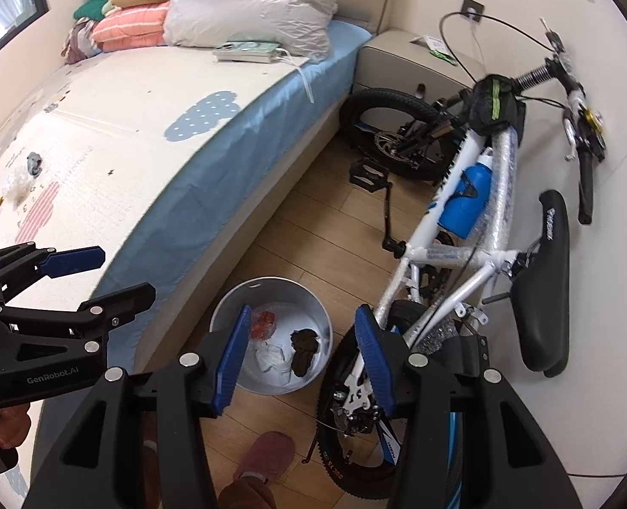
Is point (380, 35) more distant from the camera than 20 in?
Yes.
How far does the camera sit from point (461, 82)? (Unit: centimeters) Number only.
54.7
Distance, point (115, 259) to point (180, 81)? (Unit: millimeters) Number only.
427
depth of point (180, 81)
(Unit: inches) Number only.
16.9
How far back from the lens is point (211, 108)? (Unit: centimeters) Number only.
37.9
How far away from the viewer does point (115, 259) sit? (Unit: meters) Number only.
0.259
